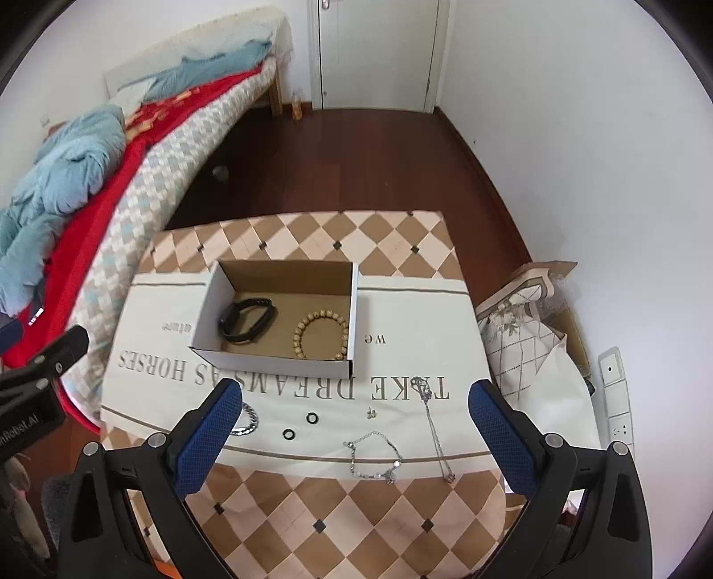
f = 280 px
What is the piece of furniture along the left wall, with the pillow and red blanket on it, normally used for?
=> Sleeping or resting
The open cardboard box at pixel (343, 362) from the spot at pixel (401, 320), distance? Give it in centimetres. A rough figure will do.
=> 13
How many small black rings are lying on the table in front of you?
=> There are two small black rings on the table.
Depth check: which is nearer the camera, the point at (555, 186) or the spot at pixel (401, 320)?
=> spot at pixel (401, 320)
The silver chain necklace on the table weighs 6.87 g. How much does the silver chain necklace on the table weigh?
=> The silver chain necklace weighs 6.87 g.
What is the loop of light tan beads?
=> It is a beaded bracelet.
